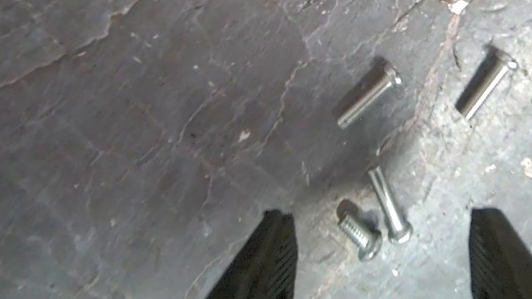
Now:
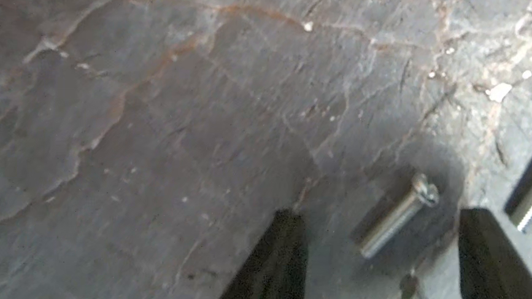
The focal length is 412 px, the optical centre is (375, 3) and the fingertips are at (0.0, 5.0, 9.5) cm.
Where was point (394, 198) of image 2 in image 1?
[367, 84]
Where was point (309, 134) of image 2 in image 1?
[303, 23]
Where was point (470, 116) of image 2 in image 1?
[434, 23]
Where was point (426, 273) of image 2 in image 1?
[388, 153]
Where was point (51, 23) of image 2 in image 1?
out of view
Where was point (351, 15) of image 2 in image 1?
out of view
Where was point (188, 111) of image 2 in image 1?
out of view
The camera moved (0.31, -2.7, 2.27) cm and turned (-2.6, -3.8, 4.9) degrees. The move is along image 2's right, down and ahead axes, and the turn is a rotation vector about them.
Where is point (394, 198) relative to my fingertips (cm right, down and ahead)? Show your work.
Match in image 1: (367, 84)
Lens distortion: small
Without the rotation = (367, 84) rotated by (2.6, 3.8, -4.9) degrees = (400, 64)
Parallax in y = 64 - 198 = -134 px
Pixels from centre = 64 - 3 = 61 px
Depth = (focal length * move down - pixels from centre * move ahead) / parallax = (412 * (-2.7) - 61 * 2.27) / (-134) = (-1112.4 - 138.47) / (-134) = -1250.87 / (-134) = 9.3 cm
Right of the camera ≈ 0.4 cm
Down from the camera ≈ 4.1 cm
From the fingertips = (right, down, depth) - fingertips = (0.4, 4.1, 9.3) - (0.0, 5.0, 9.5) = (0.4, -0.9, -0.2) cm
Would the fingertips close on that exact spot? yes
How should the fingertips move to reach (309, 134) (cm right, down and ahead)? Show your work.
Match in image 1: (303, 23)
Lens distortion: small
Without the rotation = (303, 23) rotated by (2.6, 3.8, -4.9) degrees = (332, 9)
Parallax in y = 9 - 134 = -125 px
Pixels from centre = 9 - 3 = 6 px
Depth = (focal length * move down - pixels from centre * move ahead) / parallax = (412 * (-2.7) - 6 * 2.27) / (-125) = (-1112.4 - 13.62) / (-125) = -1126.02 / (-125) = 9.0 cm
Right of the camera ≈ -1.4 cm
Down from the camera ≈ 2.7 cm
From the fingertips = (right, down, depth) - fingertips = (-1.4, 2.7, 9.0) - (0.0, 5.0, 9.5) = (-1.4, -2.3, -0.5) cm
Would the fingertips close on that exact spot? no
